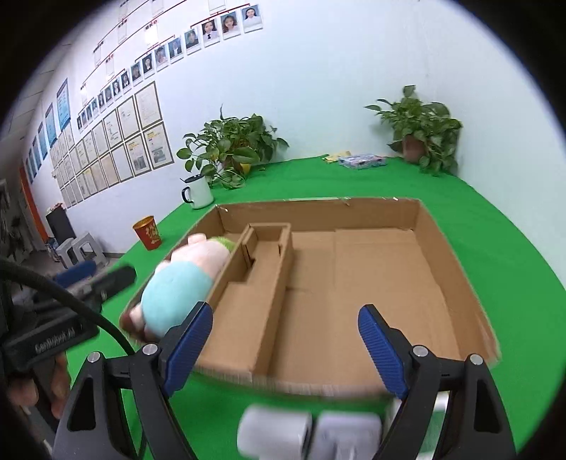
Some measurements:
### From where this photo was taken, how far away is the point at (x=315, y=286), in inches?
Roughly 13.1 in

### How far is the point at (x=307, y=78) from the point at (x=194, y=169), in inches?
Roughly 34.6 in

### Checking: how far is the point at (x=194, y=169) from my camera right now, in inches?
Roughly 49.4 in

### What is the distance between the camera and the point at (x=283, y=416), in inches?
Roughly 5.7 in

